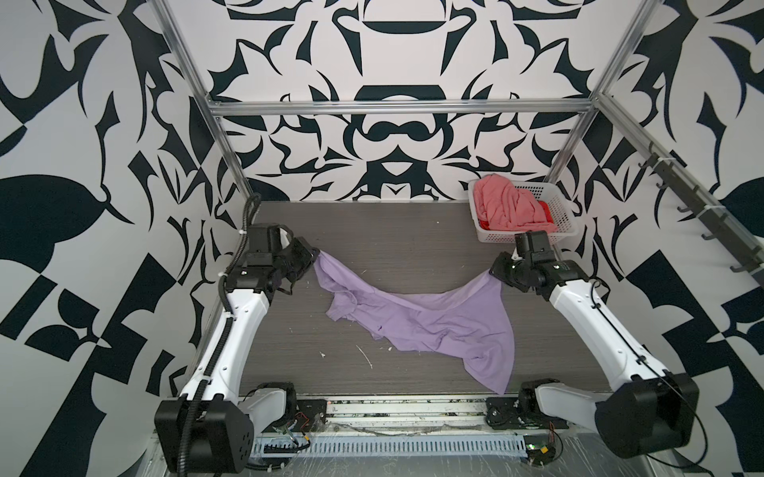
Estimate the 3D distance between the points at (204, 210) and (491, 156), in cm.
102.4
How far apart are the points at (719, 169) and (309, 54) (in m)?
0.99
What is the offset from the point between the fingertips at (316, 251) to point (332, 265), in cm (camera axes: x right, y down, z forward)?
3.7, 4.2, 3.4
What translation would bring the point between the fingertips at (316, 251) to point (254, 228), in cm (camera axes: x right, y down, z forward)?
-7.1, -5.6, -22.0
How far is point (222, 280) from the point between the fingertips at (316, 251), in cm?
28.2
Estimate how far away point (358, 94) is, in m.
0.94
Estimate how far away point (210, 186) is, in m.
1.00
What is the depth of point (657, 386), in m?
0.42
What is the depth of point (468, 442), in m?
0.72
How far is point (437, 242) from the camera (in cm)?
110.4
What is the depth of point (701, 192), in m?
0.62
